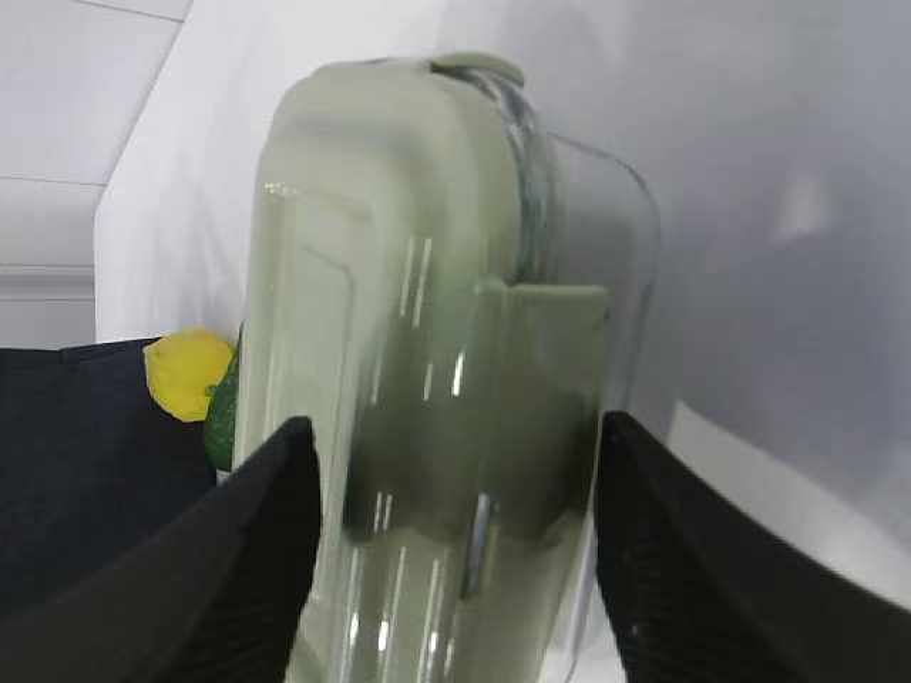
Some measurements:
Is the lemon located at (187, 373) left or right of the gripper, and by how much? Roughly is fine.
About 0.14 m to the left, I think.
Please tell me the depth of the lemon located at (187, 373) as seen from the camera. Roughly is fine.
The camera is 0.37 m from the lemon located at (187, 373).
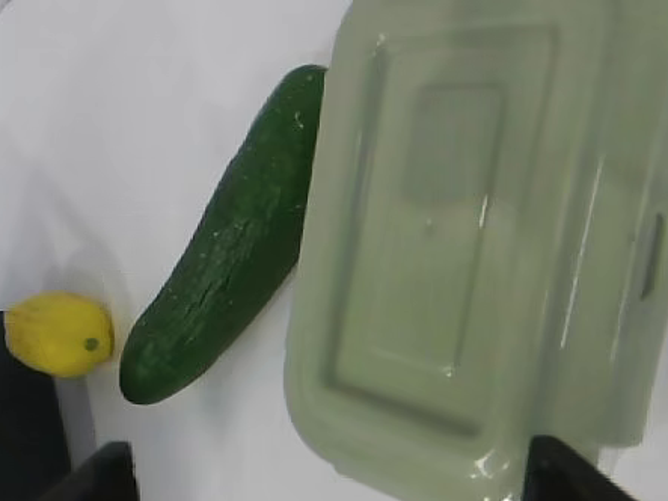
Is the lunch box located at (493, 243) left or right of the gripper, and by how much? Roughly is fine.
About 0.04 m to the right, I think.
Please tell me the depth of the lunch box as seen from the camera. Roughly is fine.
The camera is 0.18 m from the lunch box.
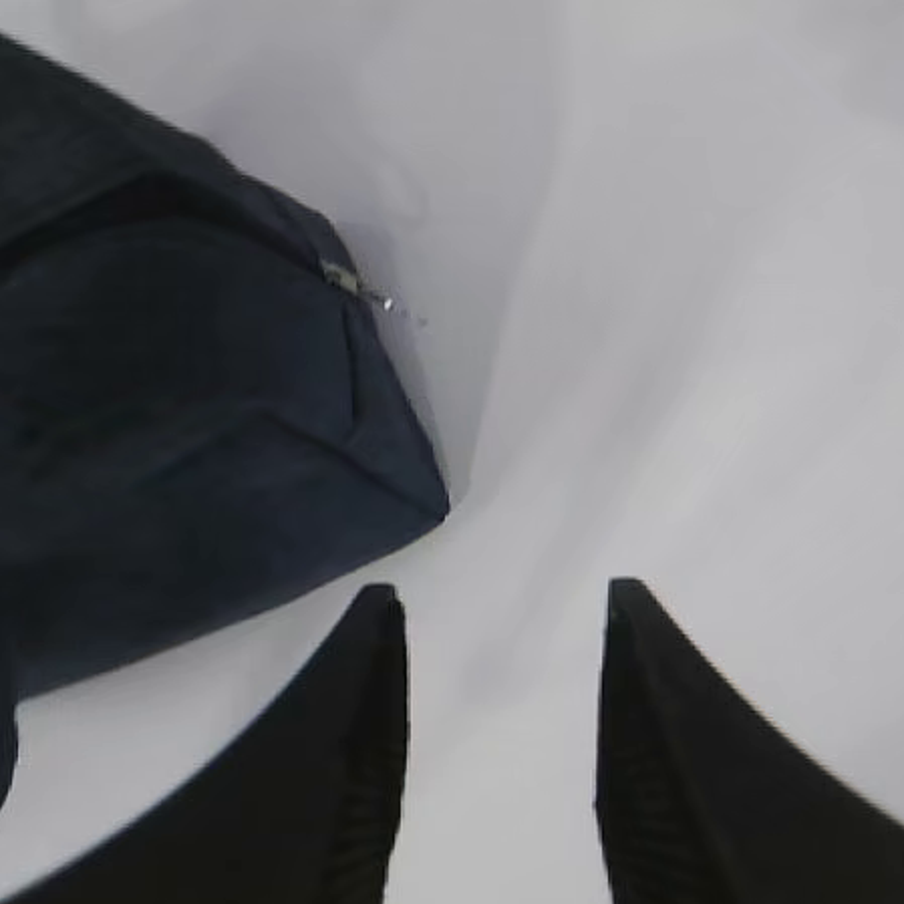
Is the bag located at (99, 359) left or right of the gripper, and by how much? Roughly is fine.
About 0.09 m to the left, I think.
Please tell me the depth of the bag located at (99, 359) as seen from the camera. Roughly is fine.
The camera is 0.23 m from the bag located at (99, 359).
